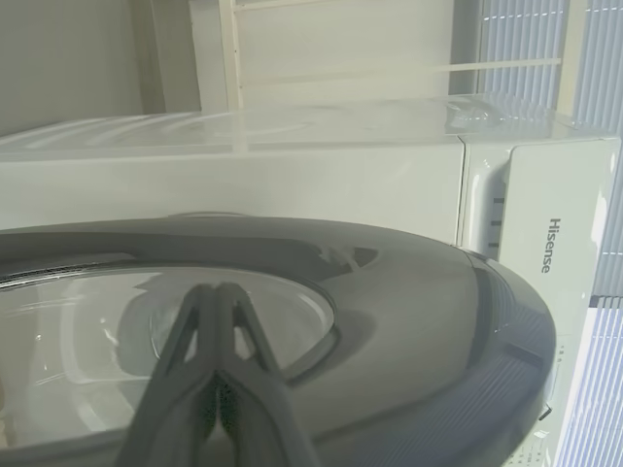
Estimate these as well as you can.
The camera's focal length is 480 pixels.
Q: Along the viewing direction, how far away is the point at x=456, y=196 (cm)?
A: roughly 42.4 centimeters
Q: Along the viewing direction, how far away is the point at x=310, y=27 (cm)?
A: roughly 109.8 centimeters
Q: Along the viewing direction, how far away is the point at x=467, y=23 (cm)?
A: roughly 106.6 centimeters
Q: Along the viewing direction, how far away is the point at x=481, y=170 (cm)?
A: roughly 41.3 centimeters
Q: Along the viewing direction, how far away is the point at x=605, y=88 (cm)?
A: roughly 114.4 centimeters
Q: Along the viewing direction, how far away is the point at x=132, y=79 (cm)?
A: roughly 100.6 centimeters
